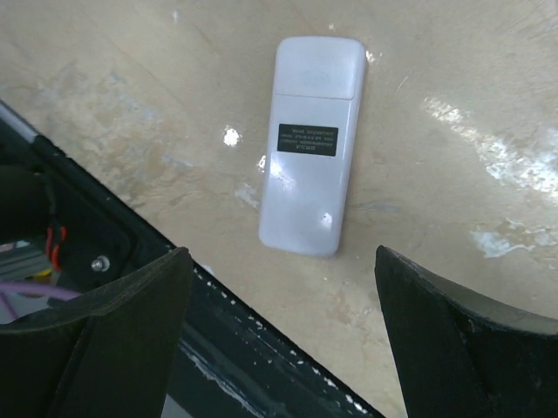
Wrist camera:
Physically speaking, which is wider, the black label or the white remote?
The white remote.

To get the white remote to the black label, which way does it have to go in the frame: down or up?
Down.

